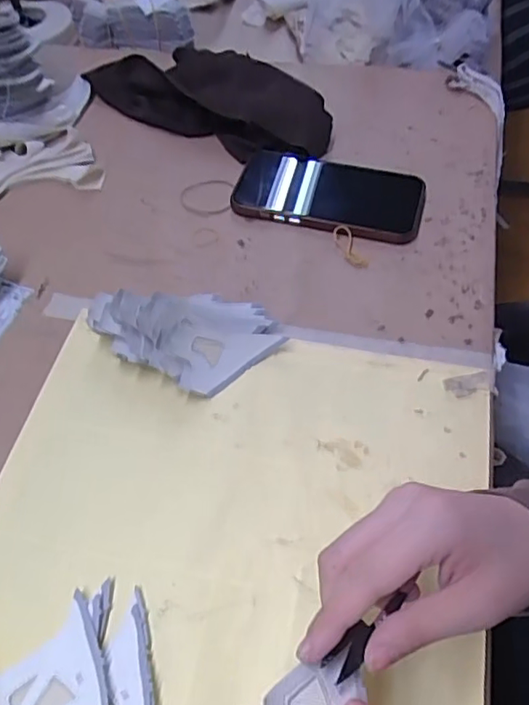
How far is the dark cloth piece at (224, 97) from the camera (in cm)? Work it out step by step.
Edge pixels: (102, 65), (325, 155)
Physical size across the view ≈ 24.5 cm
Size in the image = √((325 − 102)² + (155 − 65)²) = 240 px
Focal length ≈ 570 px
Depth = focal length × physical size ÷ size in the image = 570 × 24.5 ÷ 240 = 58.2 cm
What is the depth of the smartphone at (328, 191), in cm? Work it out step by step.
Edge pixels: (237, 180), (422, 213)
Physical size across the view ≈ 16.8 cm
Size in the image = √((422 − 237)² + (213 − 180)²) = 188 px
Depth = focal length × physical size ÷ size in the image = 570 × 16.8 ÷ 188 = 50.9 cm
